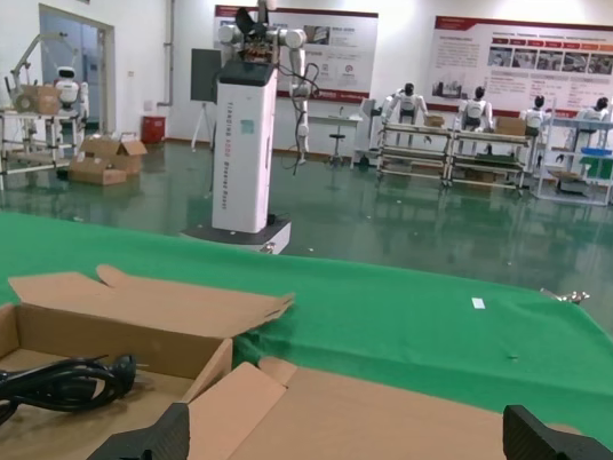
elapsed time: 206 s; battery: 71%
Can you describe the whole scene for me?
In the foreground, an open cardboard box with a black cable inside sits on a green-covered surface, and two dark gripper fingers show at the bottom edge. Behind it is a large room with a shiny green floor, where a tall white robot with arms stands near the middle. Humanoid robots, work tables and cardboard boxes are further back, and red and white posters hang on the walls.
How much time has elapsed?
The elapsed time is 206 seconds.
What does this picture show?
It shows an open cardboard box holding a bundled black cable on a green-covered table, with a tall white robot and several humanoid robots in the room beyond.
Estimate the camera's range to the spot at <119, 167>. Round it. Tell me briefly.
Roughly 16 ft.
